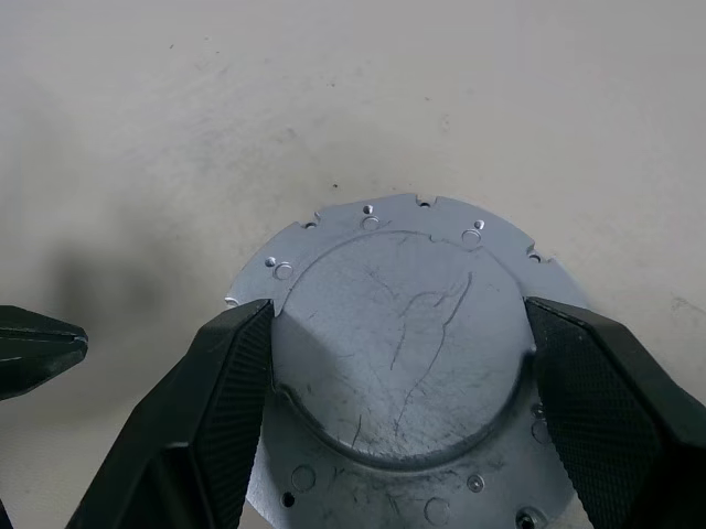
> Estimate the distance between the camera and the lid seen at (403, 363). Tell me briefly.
Maybe 9.1 centimeters.
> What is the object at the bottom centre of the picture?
a round grey metal plate
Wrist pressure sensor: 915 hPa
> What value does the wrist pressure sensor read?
915 hPa
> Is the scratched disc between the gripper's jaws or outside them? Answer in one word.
between
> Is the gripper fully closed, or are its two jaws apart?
jaws apart (open)
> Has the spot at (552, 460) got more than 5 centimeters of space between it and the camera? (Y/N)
Y
